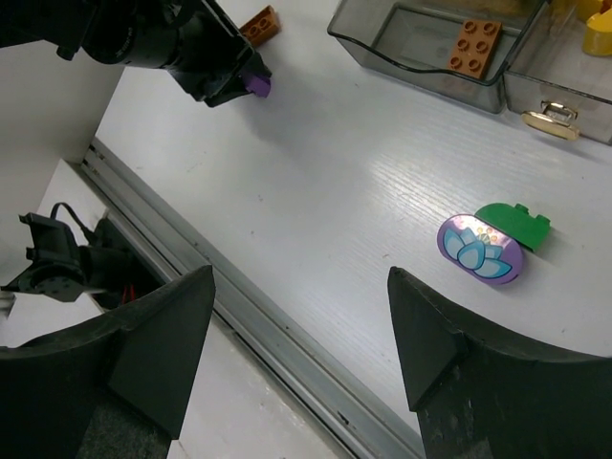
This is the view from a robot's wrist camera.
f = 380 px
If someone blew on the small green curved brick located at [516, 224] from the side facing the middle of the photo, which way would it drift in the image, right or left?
Right
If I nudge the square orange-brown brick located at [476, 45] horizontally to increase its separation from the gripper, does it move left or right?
Right
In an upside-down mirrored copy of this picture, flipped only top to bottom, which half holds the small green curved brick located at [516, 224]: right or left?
Right
